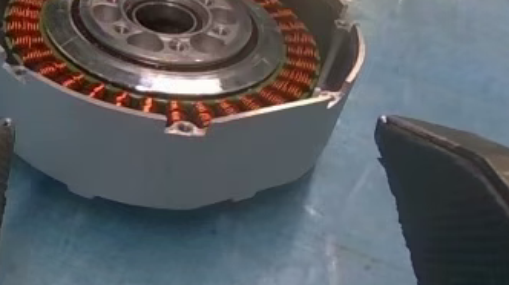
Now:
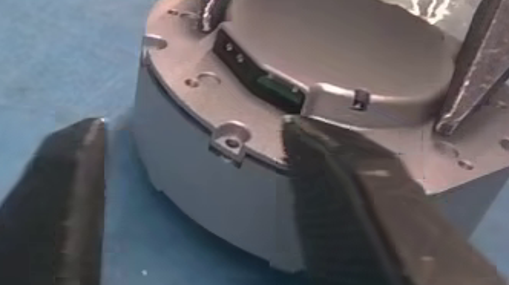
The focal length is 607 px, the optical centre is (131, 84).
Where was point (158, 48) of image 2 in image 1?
moved
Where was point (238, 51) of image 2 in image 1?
moved
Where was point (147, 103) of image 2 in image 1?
moved
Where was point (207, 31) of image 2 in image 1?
moved
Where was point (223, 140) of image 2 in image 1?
moved
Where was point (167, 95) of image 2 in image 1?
moved
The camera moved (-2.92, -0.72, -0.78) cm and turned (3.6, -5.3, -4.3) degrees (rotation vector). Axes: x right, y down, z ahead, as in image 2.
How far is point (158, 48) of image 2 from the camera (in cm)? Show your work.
Same point in image 1: it moved, so can't triangulate
Estimated depth ≈ 14.6 cm
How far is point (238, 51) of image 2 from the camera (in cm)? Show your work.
Same point in image 1: it moved, so can't triangulate
Estimated depth ≈ 13.6 cm
